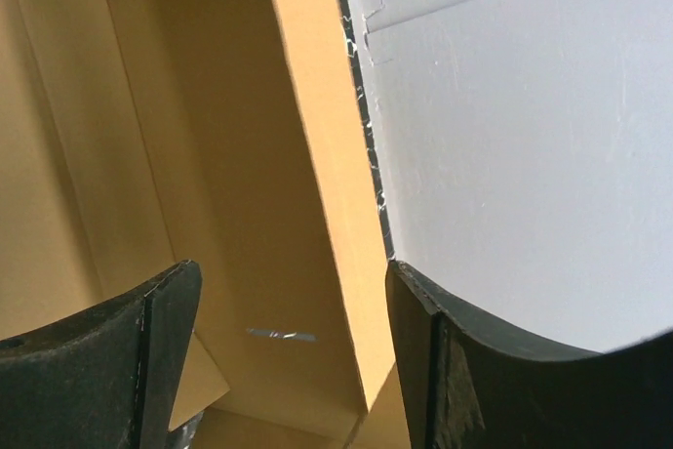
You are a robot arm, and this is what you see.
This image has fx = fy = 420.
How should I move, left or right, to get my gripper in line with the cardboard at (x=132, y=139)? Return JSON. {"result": "left"}
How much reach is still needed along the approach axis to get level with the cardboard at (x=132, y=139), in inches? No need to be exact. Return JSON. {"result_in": 6}
